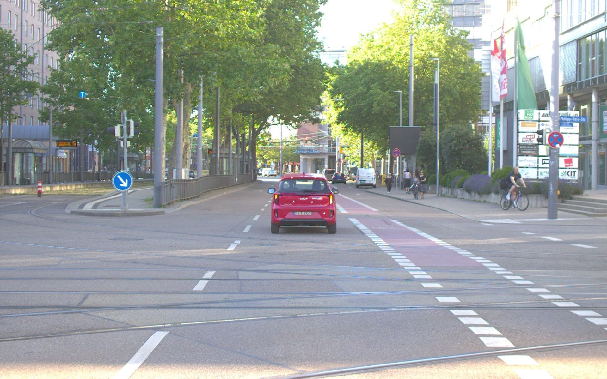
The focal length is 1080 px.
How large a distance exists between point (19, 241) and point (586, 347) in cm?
1530

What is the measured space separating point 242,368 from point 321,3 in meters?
57.6

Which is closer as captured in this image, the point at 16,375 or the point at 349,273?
the point at 16,375

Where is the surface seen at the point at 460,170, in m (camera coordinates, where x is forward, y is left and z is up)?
(67.83, -9.93, 0.97)

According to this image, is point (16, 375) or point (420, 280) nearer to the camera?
point (16, 375)

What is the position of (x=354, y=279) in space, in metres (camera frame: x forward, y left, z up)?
(15.62, -0.76, -1.35)

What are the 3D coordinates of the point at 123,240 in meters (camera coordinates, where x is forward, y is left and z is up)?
(23.26, 3.83, -1.17)

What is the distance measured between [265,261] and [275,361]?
9721 millimetres

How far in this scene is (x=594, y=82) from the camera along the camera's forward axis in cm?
6477

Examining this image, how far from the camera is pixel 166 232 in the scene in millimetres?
26135

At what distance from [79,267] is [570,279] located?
752cm

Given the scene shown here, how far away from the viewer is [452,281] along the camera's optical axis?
15638mm

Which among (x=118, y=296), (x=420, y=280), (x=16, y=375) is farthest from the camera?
(x=420, y=280)

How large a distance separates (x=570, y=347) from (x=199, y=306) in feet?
14.5

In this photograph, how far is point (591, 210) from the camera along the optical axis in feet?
134

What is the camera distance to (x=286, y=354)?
9149 mm

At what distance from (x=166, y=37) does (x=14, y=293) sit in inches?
1103

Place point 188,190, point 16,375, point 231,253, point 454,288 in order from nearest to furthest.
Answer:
point 16,375 → point 454,288 → point 231,253 → point 188,190

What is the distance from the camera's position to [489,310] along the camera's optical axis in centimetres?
1237

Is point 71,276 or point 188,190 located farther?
point 188,190

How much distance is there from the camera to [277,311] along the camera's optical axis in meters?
12.2

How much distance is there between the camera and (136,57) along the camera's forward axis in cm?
4227

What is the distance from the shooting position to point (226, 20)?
1643 inches
